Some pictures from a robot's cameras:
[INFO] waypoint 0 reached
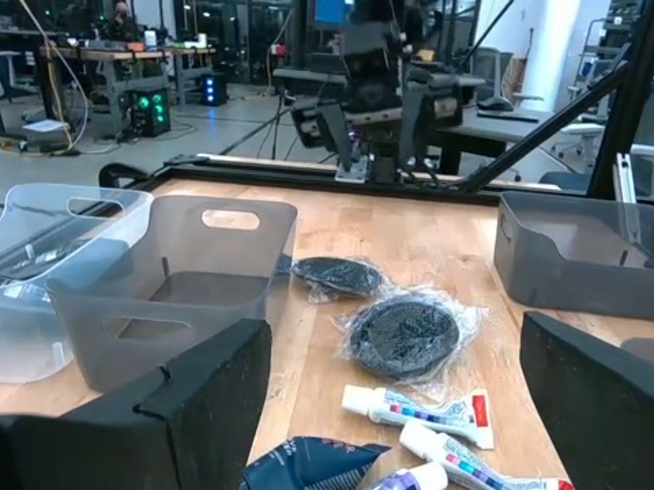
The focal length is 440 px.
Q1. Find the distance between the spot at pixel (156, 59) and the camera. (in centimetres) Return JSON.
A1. {"estimate_cm": 371}

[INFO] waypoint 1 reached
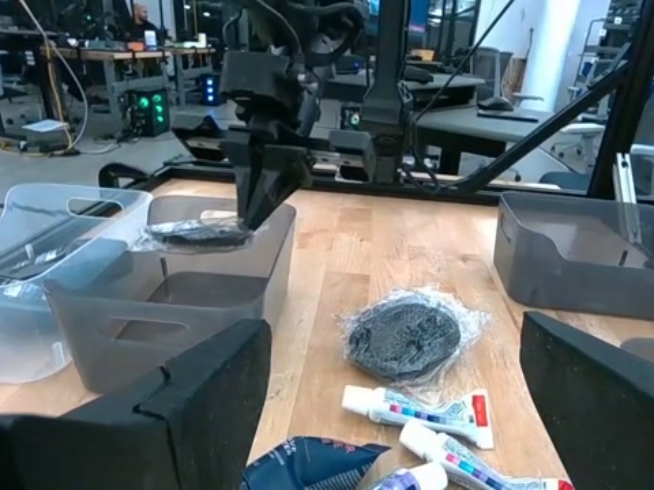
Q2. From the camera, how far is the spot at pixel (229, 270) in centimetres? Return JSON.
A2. {"estimate_cm": 48}

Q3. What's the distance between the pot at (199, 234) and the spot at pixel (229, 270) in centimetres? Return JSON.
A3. {"estimate_cm": 12}

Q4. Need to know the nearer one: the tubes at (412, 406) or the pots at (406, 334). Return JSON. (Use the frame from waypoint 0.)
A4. {"estimate": "tubes"}

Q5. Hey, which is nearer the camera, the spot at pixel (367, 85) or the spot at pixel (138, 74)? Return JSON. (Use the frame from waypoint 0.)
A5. {"estimate": "spot at pixel (367, 85)"}

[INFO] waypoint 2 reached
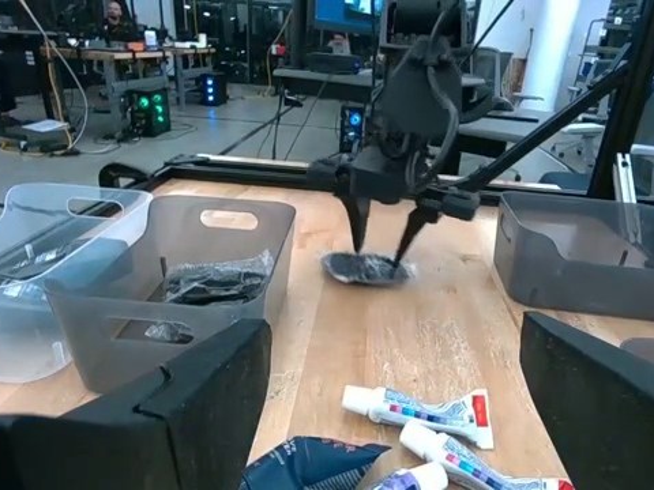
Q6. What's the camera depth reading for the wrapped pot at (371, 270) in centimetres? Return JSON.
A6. {"estimate_cm": 49}

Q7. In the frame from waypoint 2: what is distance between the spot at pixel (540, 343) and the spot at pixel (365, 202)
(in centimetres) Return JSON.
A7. {"estimate_cm": 40}

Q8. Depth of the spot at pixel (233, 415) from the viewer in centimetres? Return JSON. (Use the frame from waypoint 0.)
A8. {"estimate_cm": 8}

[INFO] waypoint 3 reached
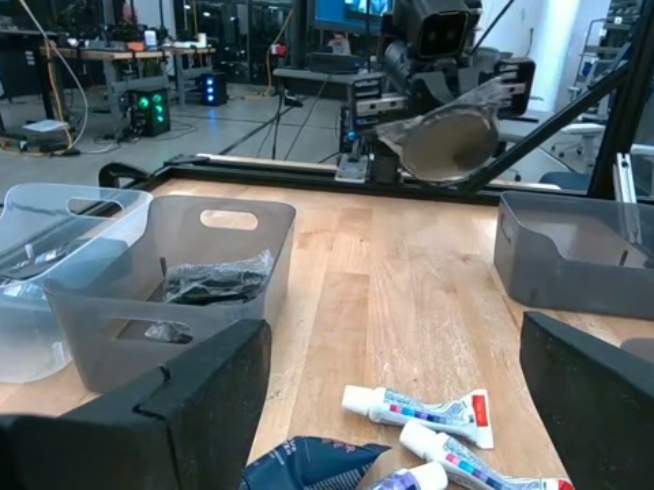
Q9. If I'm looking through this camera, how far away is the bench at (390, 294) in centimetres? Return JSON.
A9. {"estimate_cm": 46}

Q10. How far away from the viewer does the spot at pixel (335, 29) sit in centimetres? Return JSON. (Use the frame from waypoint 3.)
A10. {"estimate_cm": 125}

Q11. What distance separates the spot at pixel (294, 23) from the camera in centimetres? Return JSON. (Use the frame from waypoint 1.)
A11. {"estimate_cm": 36}

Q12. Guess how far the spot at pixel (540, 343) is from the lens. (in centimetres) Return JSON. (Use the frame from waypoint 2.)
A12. {"estimate_cm": 9}

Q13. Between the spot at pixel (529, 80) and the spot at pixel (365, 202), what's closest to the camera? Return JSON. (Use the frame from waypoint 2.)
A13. {"estimate": "spot at pixel (365, 202)"}

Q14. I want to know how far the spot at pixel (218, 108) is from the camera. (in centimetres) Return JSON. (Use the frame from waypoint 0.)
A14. {"estimate_cm": 469}

